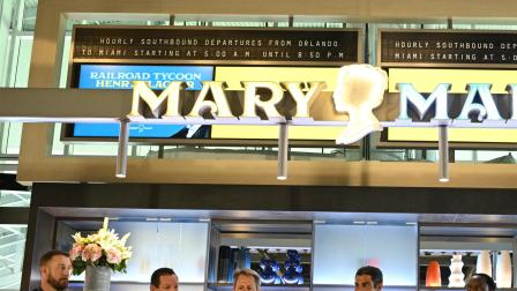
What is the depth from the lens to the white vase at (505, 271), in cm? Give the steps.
Edges: (504, 250), (504, 288)
Real span across the view ≈ 34.8 cm
Apparent span = 288 - 250 = 38 px
Focal length ≈ 760 px
Depth = focal length · real span / apparent span = 760 · 34.8 / 38 = 696.0 cm
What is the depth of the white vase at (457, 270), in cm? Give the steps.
Edges: (458, 253), (455, 287)
Real span across the view ≈ 31.3 cm
Apparent span = √((458 - 455)² + (287 - 253)²) = 34 px
Depth = focal length · real span / apparent span = 760 · 31.3 / 34 = 699.6 cm
